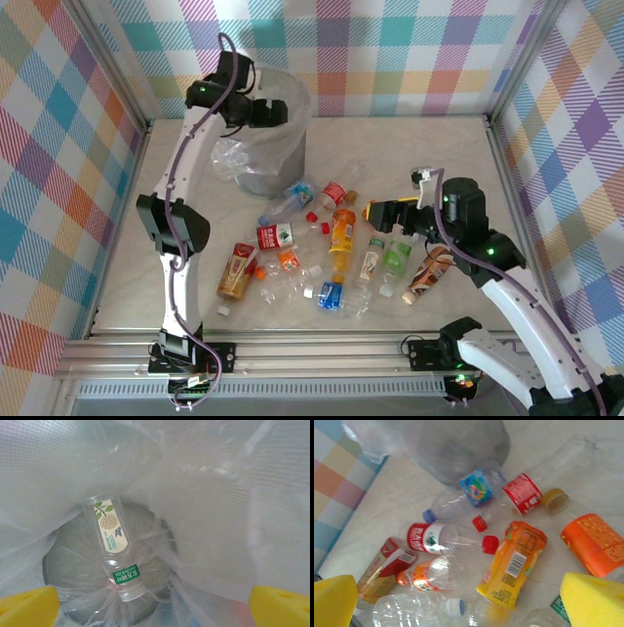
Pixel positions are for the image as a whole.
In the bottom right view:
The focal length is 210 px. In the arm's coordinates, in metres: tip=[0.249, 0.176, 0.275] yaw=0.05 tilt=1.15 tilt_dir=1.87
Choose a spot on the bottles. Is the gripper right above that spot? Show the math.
Bottles: at (515, 563)
Spot straight below the gripper: (545, 626)
Offset right in the image: about -0.021 m
Offset up in the image: about 0.079 m
Image right, in the arm's axes = (cos(yaw), sin(yaw)) = (cos(0.05), sin(0.05)) = (0.999, 0.050)
Image up, in the arm's axes = (-sin(yaw), cos(yaw)) = (-0.050, 0.999)
Move = offset right * image right + offset up * image up = -0.021 * (0.999, 0.050) + 0.079 * (-0.050, 0.999) = (-0.025, 0.078) m
Target = tip + move = (0.249, 0.176) + (-0.025, 0.078) = (0.224, 0.254) m
Length of the move = sqrt((-0.025)^2 + 0.078^2) = 0.082 m
Lined up (within 0.02 m)? 0.082 >= 0.02, so no
